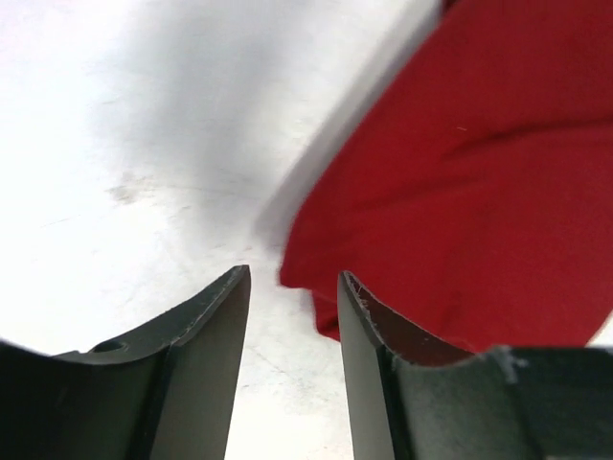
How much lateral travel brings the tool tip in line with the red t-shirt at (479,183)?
Just about 10.5 centimetres right.
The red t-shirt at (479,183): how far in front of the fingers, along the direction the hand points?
8.1 centimetres along the approach axis.
